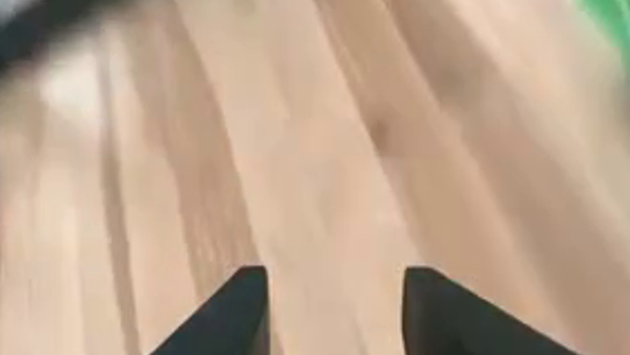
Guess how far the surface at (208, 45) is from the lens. ~53 centimetres
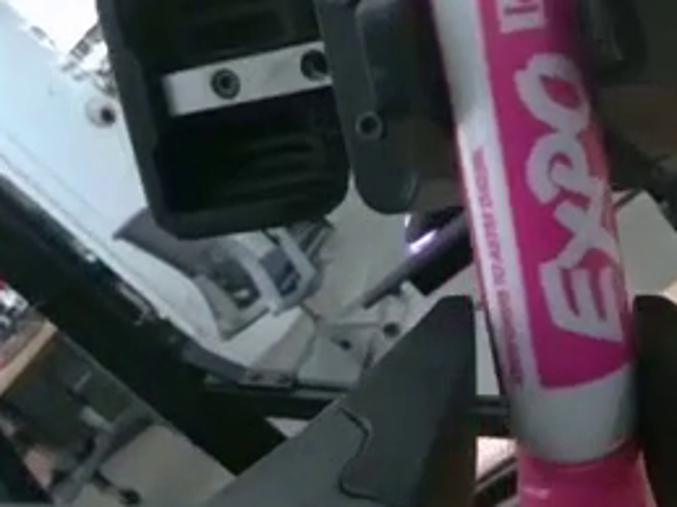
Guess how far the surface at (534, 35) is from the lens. ~8 centimetres
